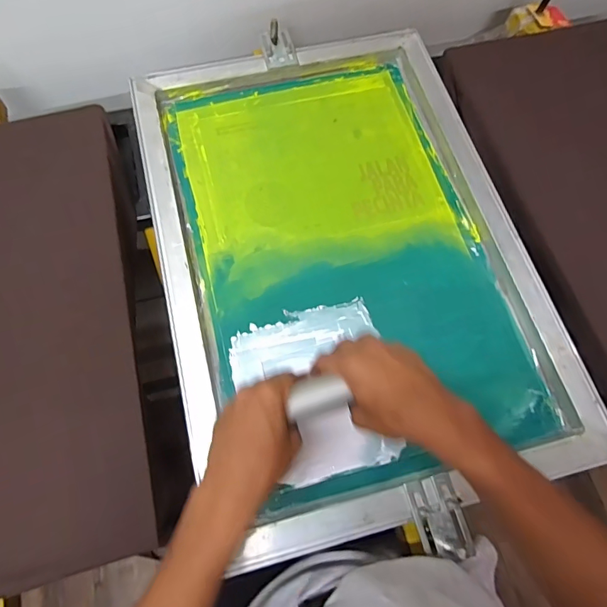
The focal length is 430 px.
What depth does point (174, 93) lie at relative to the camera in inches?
24.80

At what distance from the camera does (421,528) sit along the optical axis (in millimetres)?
474

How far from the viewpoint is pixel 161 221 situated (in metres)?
0.55

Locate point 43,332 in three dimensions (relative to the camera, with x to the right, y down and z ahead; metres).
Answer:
(-0.344, 0.038, 0.548)

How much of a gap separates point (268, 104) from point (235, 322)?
0.35 metres

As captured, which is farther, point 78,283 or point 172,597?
point 78,283

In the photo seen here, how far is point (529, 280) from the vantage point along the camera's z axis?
0.57 m

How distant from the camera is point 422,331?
566 mm

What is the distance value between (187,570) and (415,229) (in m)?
0.48

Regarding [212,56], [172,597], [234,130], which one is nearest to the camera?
[172,597]

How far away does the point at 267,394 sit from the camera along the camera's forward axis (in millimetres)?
371

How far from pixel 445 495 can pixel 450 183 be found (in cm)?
41.1

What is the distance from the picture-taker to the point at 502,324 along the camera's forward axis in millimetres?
577

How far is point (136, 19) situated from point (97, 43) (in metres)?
0.09

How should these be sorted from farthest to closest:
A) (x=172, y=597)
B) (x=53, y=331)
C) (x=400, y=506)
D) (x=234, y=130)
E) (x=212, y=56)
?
(x=212, y=56), (x=234, y=130), (x=53, y=331), (x=400, y=506), (x=172, y=597)

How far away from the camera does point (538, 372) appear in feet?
1.85

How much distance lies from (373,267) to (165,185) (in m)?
0.30

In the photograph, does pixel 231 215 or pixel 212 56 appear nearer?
pixel 231 215

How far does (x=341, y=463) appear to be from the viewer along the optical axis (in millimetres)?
510

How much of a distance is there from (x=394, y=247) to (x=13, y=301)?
1.673ft

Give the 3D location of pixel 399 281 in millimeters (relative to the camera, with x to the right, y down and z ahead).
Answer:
(126, -31, 580)

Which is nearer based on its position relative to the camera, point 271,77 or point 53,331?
point 53,331

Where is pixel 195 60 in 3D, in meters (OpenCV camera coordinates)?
(-0.201, -0.457, 0.765)
